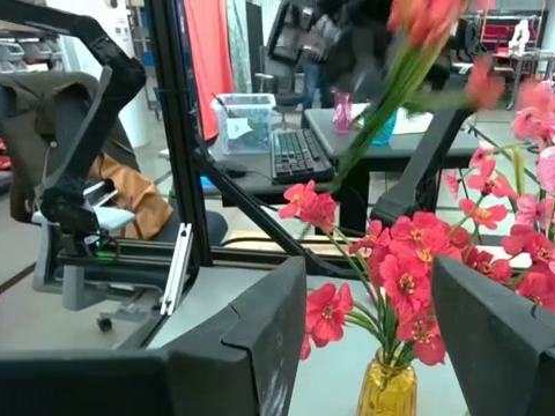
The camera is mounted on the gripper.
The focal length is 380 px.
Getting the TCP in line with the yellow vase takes 0.04 meters to the right and 0.26 meters down.
